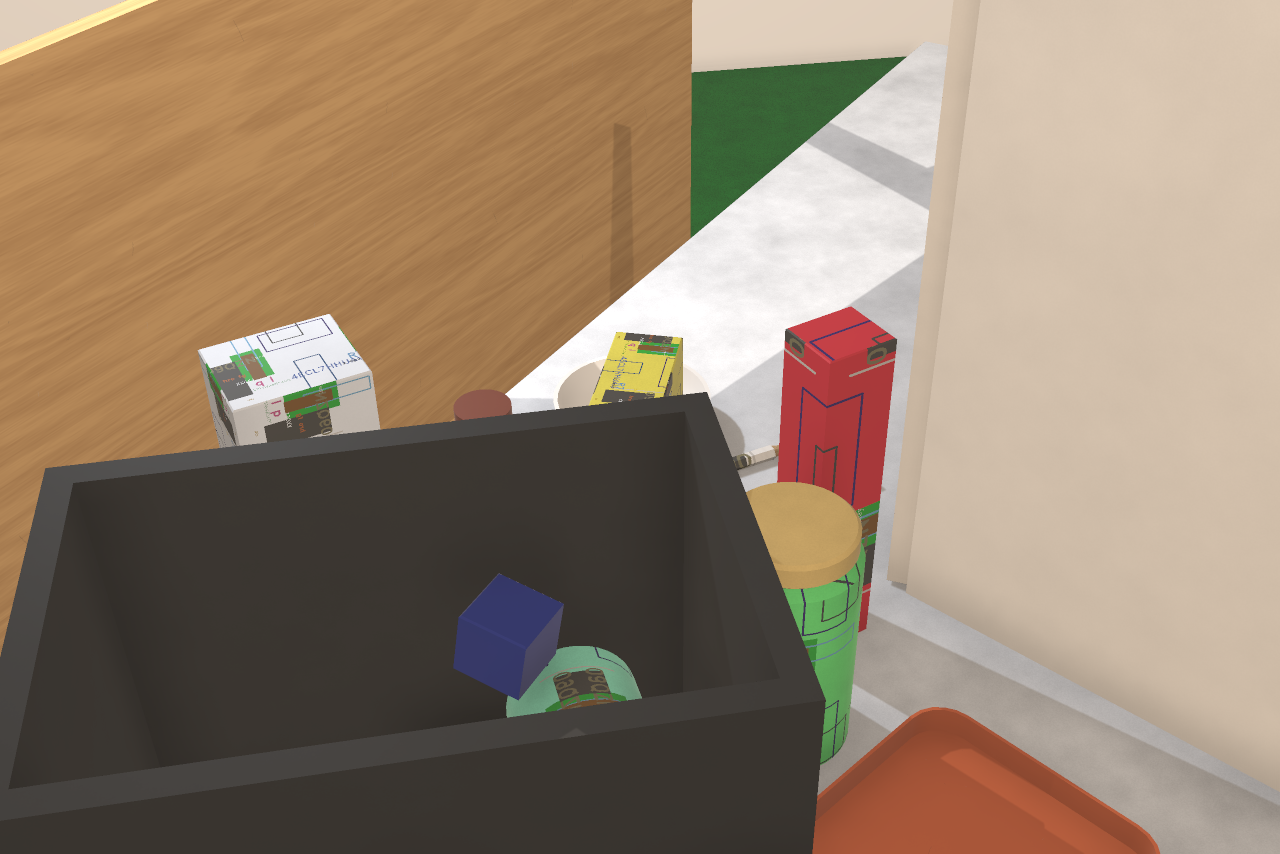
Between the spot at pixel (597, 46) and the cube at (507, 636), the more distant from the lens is the spot at pixel (597, 46).
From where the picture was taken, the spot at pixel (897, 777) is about 77.9 cm away.
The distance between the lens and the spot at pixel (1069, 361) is 73.9 cm.
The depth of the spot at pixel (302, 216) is 128.3 cm.
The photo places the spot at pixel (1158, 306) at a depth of 69.0 cm.
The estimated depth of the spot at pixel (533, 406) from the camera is 106.5 cm.
